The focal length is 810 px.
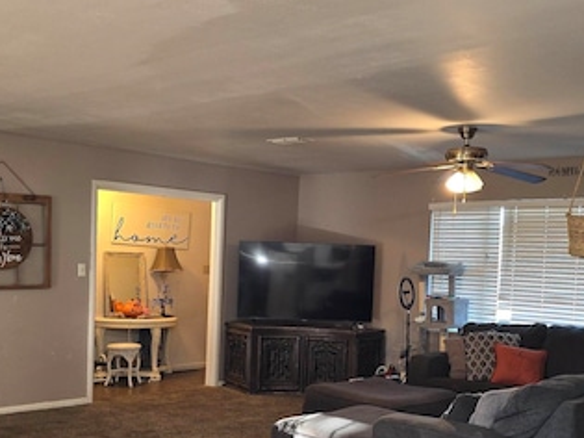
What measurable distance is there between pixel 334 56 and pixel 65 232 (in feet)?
12.5

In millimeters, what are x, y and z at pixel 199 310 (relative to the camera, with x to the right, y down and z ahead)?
(-1075, 1065, 9256)

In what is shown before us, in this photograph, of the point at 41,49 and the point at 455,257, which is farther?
the point at 455,257

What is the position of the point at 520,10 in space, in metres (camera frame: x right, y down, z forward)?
(0.84, -0.76, 3.11)

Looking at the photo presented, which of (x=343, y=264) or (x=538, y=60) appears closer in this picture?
(x=538, y=60)

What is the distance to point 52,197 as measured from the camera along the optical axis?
268 inches

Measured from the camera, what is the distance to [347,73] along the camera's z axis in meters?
4.16

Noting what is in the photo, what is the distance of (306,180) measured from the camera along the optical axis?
913 centimetres

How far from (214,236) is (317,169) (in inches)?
51.1

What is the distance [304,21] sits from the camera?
3.31m

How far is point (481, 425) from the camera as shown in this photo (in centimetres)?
380

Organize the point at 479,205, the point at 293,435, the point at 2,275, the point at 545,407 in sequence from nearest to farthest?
the point at 545,407
the point at 293,435
the point at 2,275
the point at 479,205

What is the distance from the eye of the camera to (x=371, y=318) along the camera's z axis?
833 centimetres

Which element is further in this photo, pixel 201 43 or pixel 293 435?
pixel 293 435

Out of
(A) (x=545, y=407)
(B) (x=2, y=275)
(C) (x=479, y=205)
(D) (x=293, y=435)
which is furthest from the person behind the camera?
(C) (x=479, y=205)

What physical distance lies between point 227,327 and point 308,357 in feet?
3.09

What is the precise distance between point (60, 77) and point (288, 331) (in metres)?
4.18

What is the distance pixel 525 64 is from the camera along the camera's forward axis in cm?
390

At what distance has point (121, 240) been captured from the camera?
8.57 m

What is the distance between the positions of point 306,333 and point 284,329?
0.73 feet

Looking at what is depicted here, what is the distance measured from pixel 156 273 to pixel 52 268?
7.00 feet

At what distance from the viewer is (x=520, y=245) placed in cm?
740

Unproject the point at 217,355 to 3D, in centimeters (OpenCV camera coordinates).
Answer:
(-77, 141, 826)
